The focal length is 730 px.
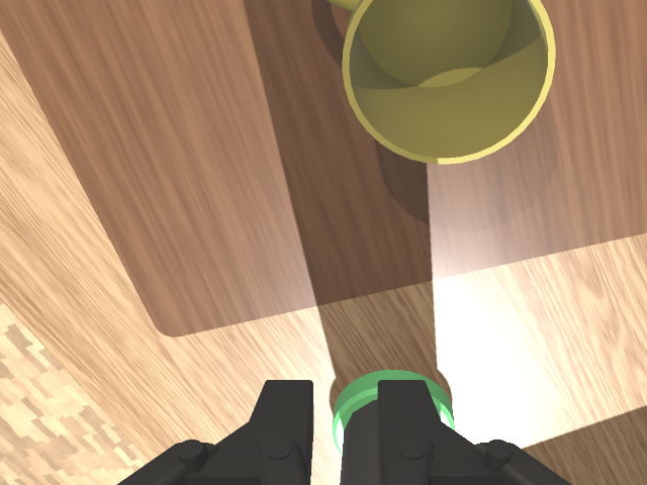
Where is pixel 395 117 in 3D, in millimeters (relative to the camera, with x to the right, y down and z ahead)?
(36, -62, 360)

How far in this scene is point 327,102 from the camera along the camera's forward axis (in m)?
0.43

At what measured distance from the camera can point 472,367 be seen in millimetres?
522

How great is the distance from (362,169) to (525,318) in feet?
0.52

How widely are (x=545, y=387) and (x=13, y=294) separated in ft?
1.25

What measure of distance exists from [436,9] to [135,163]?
204mm

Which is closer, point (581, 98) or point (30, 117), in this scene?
point (581, 98)

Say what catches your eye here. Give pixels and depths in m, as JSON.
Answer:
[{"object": "mug", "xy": [447, 73], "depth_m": 0.413}]

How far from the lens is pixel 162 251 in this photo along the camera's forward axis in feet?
1.61

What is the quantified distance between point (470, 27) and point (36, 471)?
139.3cm

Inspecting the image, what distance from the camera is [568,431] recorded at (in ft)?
1.79

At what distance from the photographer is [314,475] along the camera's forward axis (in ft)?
1.93

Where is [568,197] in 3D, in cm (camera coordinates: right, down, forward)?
(15.3, -2.8, 45.0)

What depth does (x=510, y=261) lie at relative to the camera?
476 millimetres

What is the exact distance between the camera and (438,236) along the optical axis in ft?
1.54

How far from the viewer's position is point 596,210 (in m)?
0.45
